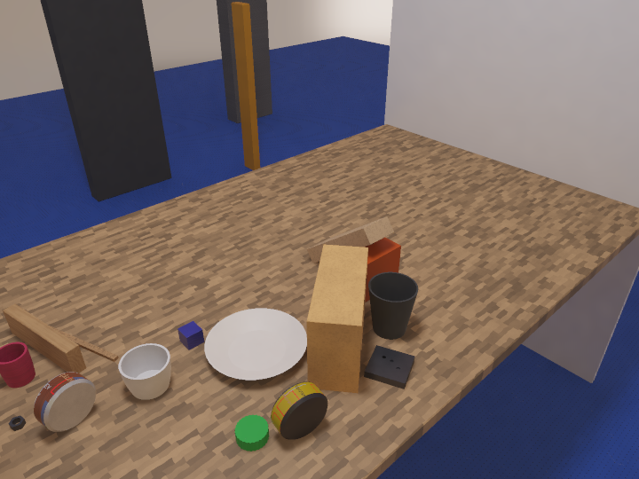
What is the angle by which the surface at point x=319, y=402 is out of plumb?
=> approx. 1°
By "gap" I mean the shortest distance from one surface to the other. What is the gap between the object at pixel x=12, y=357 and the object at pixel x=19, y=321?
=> approx. 1 inch
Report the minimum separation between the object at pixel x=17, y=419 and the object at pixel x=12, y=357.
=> approx. 3 inches
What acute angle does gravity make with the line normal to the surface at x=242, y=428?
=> approx. 0°
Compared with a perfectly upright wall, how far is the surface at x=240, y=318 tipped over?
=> approx. 57°
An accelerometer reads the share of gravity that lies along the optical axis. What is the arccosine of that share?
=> approx. 58°
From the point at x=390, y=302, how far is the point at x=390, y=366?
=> approx. 4 inches
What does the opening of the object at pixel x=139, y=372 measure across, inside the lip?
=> approx. 3 inches
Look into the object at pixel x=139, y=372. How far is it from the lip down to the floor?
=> approx. 2 inches
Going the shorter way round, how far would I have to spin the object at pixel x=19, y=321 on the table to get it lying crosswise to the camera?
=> approx. 34°
